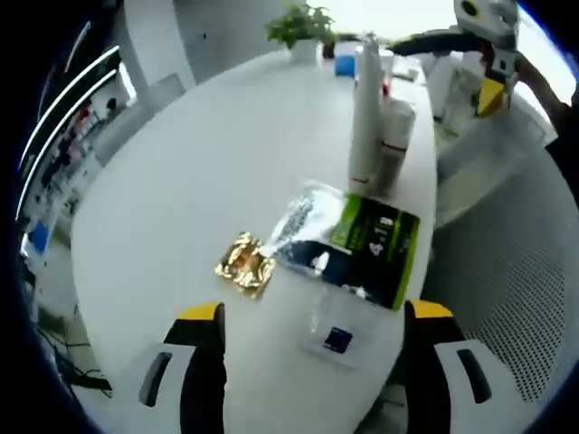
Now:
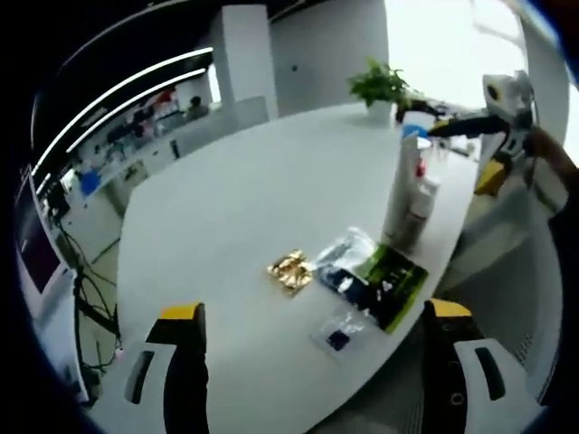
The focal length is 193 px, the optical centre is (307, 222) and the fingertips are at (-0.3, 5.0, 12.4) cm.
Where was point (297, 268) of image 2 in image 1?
[252, 258]
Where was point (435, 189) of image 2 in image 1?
[412, 108]
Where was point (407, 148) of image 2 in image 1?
[372, 58]
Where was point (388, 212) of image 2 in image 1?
[353, 151]
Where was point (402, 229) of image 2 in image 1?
[376, 168]
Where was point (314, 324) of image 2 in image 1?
[299, 327]
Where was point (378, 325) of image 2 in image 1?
[381, 305]
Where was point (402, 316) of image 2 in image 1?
[405, 282]
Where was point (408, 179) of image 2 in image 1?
[377, 99]
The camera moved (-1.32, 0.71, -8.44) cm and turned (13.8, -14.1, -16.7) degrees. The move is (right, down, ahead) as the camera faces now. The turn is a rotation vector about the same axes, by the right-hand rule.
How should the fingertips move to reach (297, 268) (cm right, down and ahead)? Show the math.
Match in image 1: (252, 258)
Lens distortion: small
Corrected for the turn = (252, 258) rotated by (-13.8, 14.1, 16.7) degrees = (284, 295)
Disparity in y = 295 - 268 = 27 px
Pixels from centre = 295 - 222 = 73 px
Depth = (focal length * move down - pixels from centre * move ahead) / disparity = (193 * 0.71 - 73 * (-8.44)) / 27 = (137.03 - (-616.12)) / 27 = 753.15 / 27 = 27.9 cm
Right of the camera ≈ -1.5 cm
Down from the camera ≈ 6.8 cm
Offset = (right, down, depth) - fingertips = (-1.5, 6.8, 27.9) - (-0.3, 5.0, 12.4) = (-1.2, 1.8, 15.5) cm
Between the fingers? no
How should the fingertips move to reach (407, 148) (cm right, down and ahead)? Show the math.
Match in image 1: (372, 58)
Lens distortion: too large to triangulate
Estimated depth ≈ 17.7 cm
Right of the camera ≈ 10.9 cm
Down from the camera ≈ -8.0 cm
Offset = (right, down, depth) - fingertips = (10.9, -8.0, 17.7) - (-0.3, 5.0, 12.4) = (11.2, -13.0, 5.3) cm
Between the fingers? no
